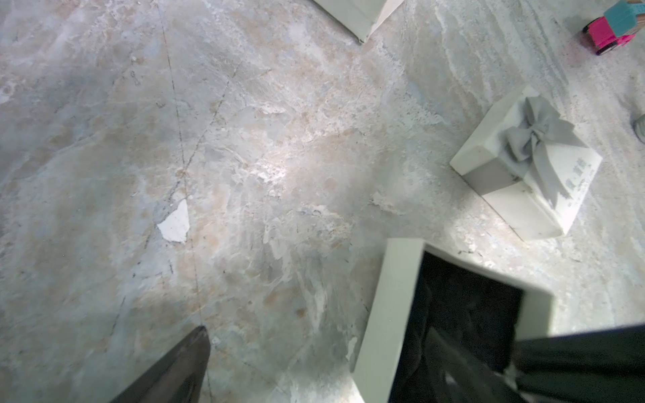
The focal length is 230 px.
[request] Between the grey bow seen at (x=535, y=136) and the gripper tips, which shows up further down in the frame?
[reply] The gripper tips.
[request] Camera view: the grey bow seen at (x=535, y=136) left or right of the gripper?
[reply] Right.
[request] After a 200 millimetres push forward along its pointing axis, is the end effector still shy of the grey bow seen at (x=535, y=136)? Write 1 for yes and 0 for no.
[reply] 0
